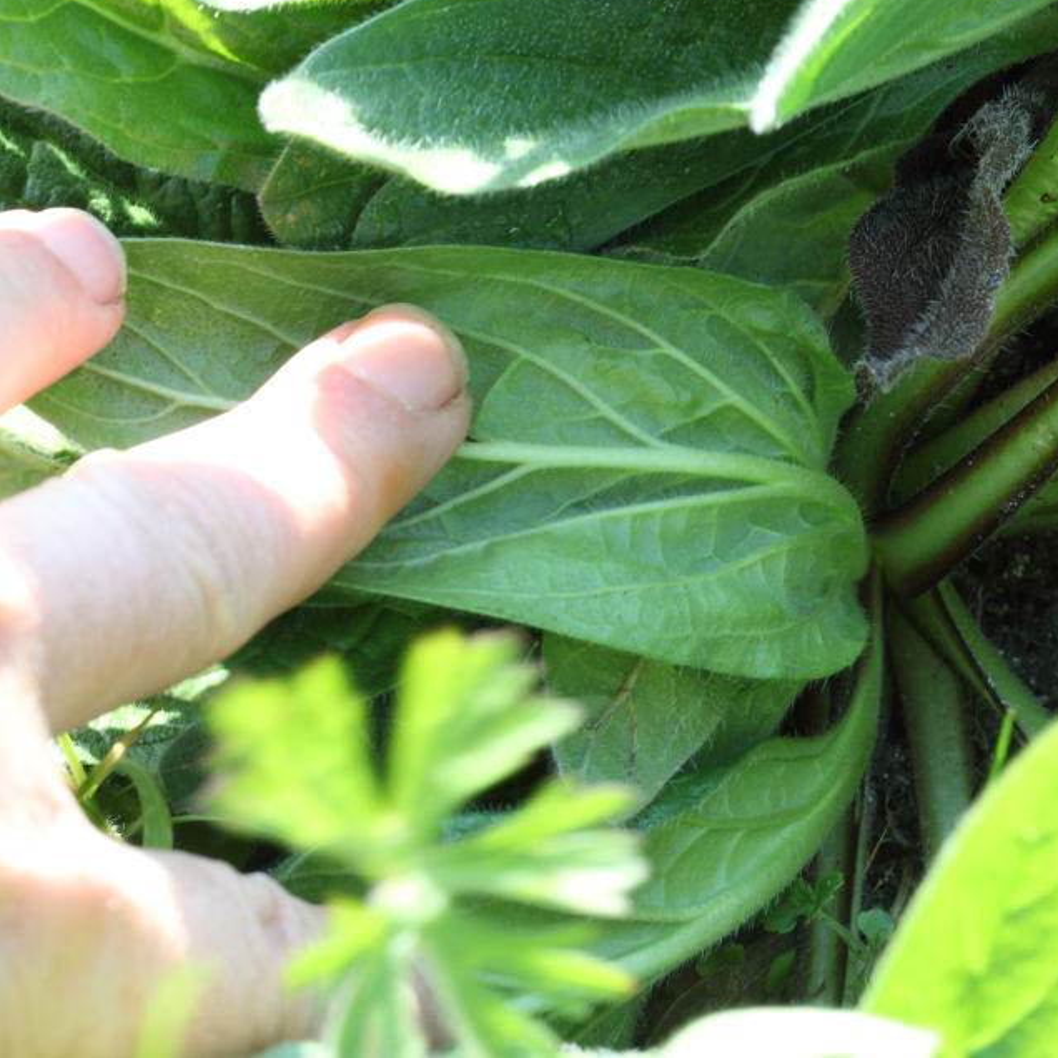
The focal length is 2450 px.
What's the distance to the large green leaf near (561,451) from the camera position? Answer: 257 mm
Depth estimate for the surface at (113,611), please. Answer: 224 mm
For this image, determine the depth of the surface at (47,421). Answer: 257 mm
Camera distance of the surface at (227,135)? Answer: 268 mm
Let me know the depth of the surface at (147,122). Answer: 265 mm
